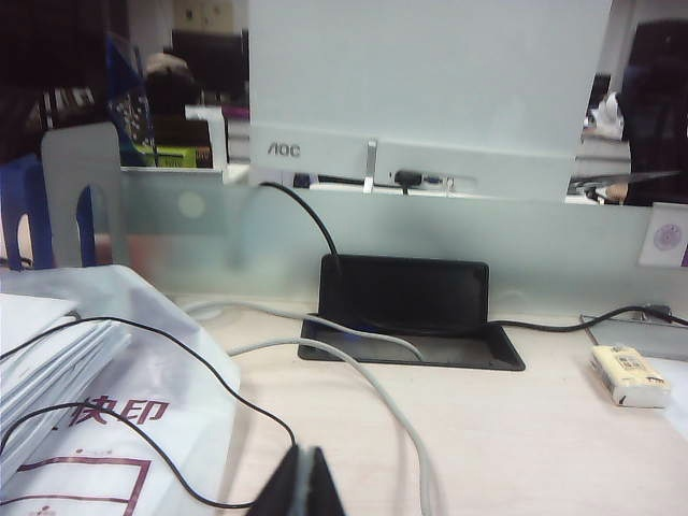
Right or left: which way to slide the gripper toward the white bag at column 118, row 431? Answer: Left
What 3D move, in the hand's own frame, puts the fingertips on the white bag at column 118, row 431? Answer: Left 17.7 cm; down 22.6 cm; forward 20.6 cm
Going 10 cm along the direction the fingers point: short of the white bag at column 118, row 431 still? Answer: Yes
